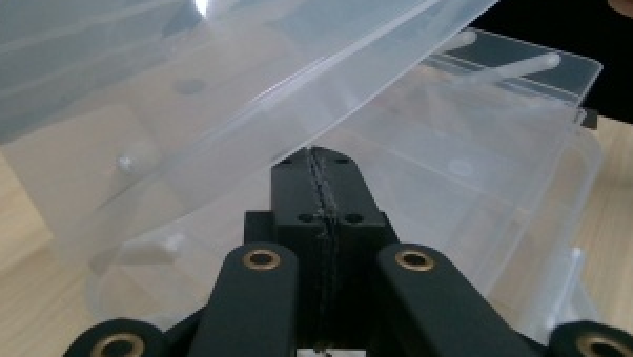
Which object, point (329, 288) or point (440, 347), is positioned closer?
point (440, 347)

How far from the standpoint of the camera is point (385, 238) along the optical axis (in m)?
0.084

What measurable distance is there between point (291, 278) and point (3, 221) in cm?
40.3

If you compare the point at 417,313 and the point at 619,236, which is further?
the point at 619,236

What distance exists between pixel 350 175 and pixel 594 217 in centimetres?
41.1

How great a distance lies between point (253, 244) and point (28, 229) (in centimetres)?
37.4

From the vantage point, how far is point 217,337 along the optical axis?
56 millimetres

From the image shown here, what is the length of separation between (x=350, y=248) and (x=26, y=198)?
1.361 ft

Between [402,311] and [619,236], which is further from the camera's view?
[619,236]

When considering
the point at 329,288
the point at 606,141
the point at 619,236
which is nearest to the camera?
the point at 329,288

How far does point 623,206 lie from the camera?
0.451m

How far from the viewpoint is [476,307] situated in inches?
2.55

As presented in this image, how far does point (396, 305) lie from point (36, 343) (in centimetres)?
31.4

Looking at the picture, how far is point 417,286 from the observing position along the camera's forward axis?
2.72 inches

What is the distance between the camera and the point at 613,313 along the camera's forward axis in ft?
1.173

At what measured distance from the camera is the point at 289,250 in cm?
7.5

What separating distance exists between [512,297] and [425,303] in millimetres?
311

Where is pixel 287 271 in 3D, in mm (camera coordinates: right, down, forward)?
(-5, 14, 70)

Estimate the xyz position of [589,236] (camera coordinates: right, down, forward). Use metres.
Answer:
(0.232, 0.049, 0.417)

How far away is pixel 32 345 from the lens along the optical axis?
29.0 centimetres

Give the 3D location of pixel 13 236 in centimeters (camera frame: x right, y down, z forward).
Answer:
(-25.3, 4.9, 35.9)

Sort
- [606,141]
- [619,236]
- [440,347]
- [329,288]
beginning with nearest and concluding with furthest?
1. [440,347]
2. [329,288]
3. [619,236]
4. [606,141]

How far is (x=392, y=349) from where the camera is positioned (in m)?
0.075
